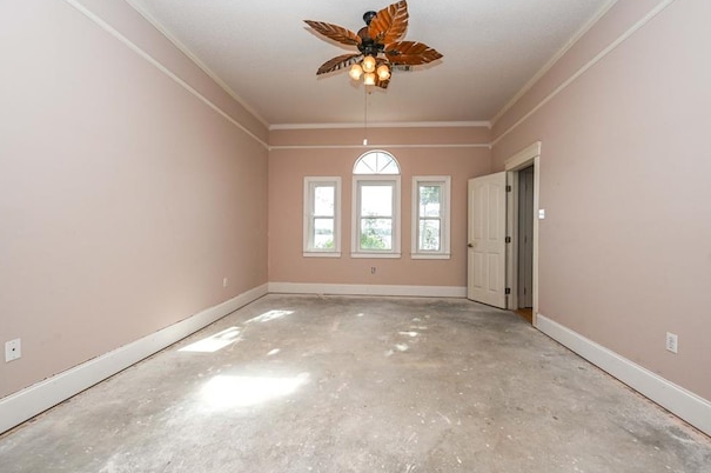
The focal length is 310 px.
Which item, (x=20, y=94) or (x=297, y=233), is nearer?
(x=20, y=94)

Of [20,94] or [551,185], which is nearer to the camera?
[20,94]

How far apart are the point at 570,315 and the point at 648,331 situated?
883 mm

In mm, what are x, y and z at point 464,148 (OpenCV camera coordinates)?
(1921, -1534, 5281)

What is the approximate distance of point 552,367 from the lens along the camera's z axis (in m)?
2.55

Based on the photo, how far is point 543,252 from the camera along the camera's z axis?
3.48m

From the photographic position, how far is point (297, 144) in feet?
18.2

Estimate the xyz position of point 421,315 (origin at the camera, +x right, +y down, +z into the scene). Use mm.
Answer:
(899, 1071, 4123)

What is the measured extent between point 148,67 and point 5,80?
4.00ft

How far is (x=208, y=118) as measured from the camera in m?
3.72

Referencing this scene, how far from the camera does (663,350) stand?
2.00m

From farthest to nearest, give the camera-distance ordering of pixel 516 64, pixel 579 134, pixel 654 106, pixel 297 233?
1. pixel 297 233
2. pixel 516 64
3. pixel 579 134
4. pixel 654 106

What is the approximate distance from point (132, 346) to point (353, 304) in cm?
284

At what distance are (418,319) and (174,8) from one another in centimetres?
408

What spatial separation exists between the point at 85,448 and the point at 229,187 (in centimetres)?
318

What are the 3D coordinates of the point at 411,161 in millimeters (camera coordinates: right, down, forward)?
(1010, -1325, 5378)

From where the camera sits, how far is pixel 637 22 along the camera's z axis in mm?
2183

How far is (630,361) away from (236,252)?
444cm

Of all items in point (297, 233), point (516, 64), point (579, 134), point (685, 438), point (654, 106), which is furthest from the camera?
point (297, 233)

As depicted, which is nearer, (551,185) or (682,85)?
(682,85)

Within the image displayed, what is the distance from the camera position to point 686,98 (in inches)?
72.1

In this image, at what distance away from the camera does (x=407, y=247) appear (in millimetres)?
5408

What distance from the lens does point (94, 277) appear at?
2.31m
